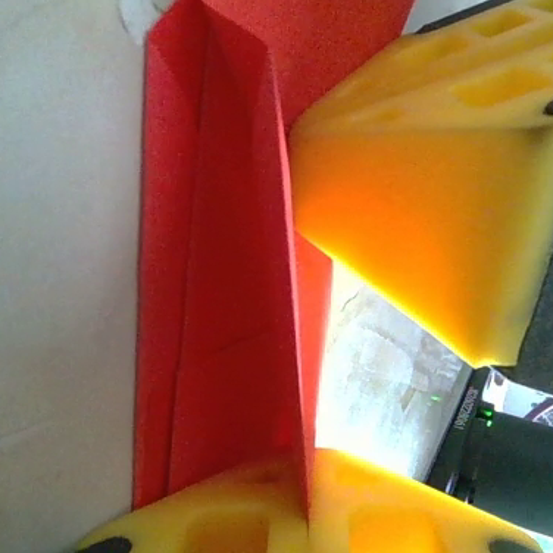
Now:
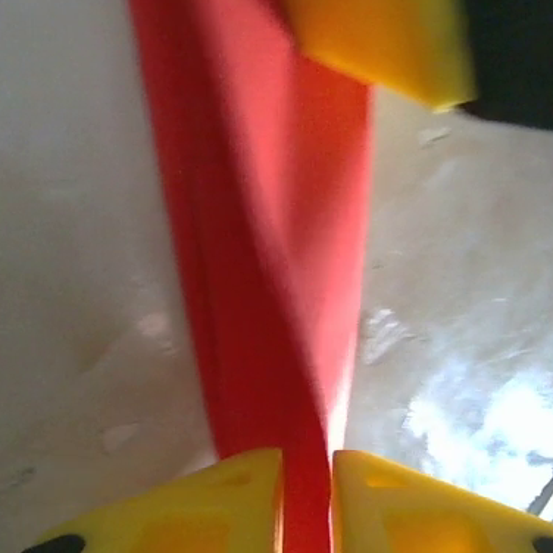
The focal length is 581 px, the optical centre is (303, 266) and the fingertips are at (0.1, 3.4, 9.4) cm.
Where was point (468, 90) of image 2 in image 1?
[510, 358]
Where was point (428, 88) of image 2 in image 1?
[478, 347]
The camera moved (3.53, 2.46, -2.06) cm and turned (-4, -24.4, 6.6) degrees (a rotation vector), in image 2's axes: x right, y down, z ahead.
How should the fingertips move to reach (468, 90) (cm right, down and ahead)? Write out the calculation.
In image 1: (510, 358)
Lens distortion: small
Without the rotation = (510, 358) rotated by (4, 24.4, -6.6) degrees = (871, 289)
Shift in x = 871 - 468 = 403 px
Pixels from centre = 871 - 303 = 568 px
Depth = (focal length · move right - pixels from centre · move ahead) / shift = (581 · 3.53 - 568 · (-2.06)) / 403 = (2050.93 - (-1170.08)) / 403 = 3221.01 / 403 = 8.0 cm
Right of the camera = (x - centre x) · depth / focal length = (468 - 303) · 8.0 / 581 = 2.3 cm
Down from the camera = (y - centre y) · depth / focal length = (90 - 266) · 8.0 / 581 = -2.4 cm
Offset = (right, down, depth) - fingertips = (2.3, -2.4, 8.0) - (0.1, 3.4, 9.4) = (2.2, -5.8, -1.4) cm
Between the fingers? no
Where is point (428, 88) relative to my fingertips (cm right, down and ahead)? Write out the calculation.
In image 1: (478, 347)
Lens distortion: small
Without the rotation = (478, 347) rotated by (4, 24.4, -6.6) degrees = (817, 279)
Shift in x = 817 - 428 = 389 px
Pixels from centre = 817 - 303 = 514 px
Depth = (focal length · move right - pixels from centre · move ahead) / shift = (581 · 3.53 - 514 · (-2.06)) / 389 = (2050.93 - (-1058.84)) / 389 = 3109.77 / 389 = 8.0 cm
Right of the camera = (x - centre x) · depth / focal length = (428 - 303) · 8.0 / 581 = 1.7 cm
Down from the camera = (y - centre y) · depth / focal length = (88 - 266) · 8.0 / 581 = -2.5 cm
Offset = (right, down, depth) - fingertips = (1.7, -2.5, 8.0) - (0.1, 3.4, 9.4) = (1.6, -5.9, -1.4) cm
Between the fingers? no
